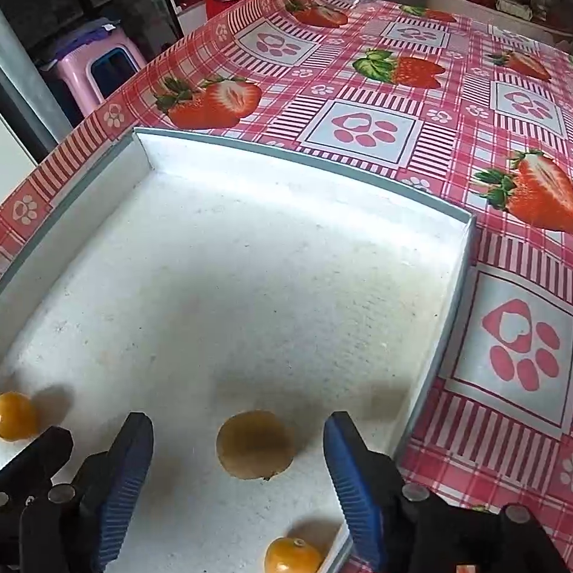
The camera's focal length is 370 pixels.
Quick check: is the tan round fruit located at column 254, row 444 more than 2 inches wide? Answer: no
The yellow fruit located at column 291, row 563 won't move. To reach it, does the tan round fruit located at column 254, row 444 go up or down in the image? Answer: down
